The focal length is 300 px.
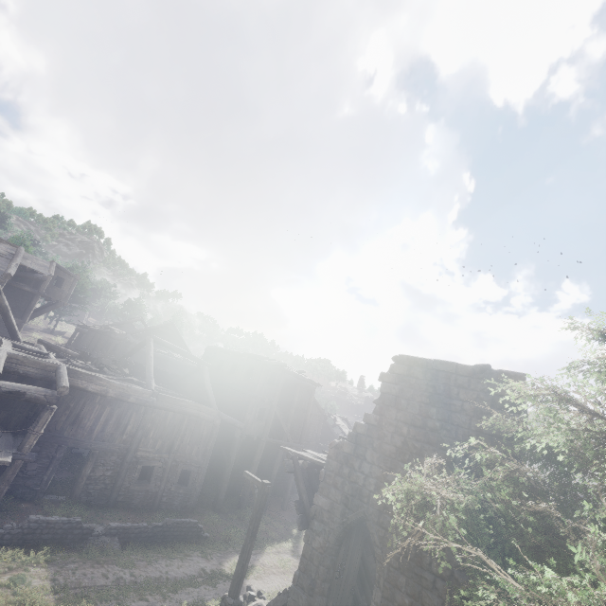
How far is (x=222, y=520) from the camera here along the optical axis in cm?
1905

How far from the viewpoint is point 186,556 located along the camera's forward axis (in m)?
13.6

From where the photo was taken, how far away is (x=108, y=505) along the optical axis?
15516 mm

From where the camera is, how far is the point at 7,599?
833 centimetres

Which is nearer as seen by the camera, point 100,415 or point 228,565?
point 228,565

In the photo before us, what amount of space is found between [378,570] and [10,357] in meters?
16.7

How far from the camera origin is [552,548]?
4176 millimetres

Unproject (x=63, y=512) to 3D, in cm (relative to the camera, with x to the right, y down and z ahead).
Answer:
(-1013, 889, 1284)

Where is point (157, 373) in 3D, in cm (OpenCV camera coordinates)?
(-1183, 574, 2467)

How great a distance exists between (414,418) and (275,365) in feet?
50.2

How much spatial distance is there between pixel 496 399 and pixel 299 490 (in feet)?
26.9

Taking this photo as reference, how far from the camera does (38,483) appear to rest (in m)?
13.7

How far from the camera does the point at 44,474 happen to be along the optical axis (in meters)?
13.8

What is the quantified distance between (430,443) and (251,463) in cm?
1952

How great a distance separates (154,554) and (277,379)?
44.3ft

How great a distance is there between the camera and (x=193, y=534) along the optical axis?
1557 centimetres

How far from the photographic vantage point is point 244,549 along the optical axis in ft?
34.8

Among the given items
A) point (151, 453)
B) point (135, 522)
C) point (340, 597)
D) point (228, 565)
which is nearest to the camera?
point (340, 597)

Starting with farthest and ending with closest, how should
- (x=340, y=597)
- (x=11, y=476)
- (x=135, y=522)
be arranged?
(x=135, y=522) → (x=11, y=476) → (x=340, y=597)

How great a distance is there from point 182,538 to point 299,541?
8824mm

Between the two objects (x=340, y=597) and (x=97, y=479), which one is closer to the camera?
(x=340, y=597)

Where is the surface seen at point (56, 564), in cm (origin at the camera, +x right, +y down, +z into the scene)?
(-831, 882, 1021)

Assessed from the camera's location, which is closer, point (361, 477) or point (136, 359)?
point (361, 477)
